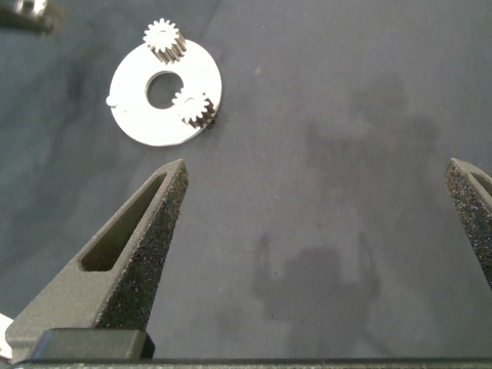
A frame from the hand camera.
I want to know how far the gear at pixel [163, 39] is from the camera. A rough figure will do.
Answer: 37 centimetres
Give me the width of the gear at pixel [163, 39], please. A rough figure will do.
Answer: 4 centimetres
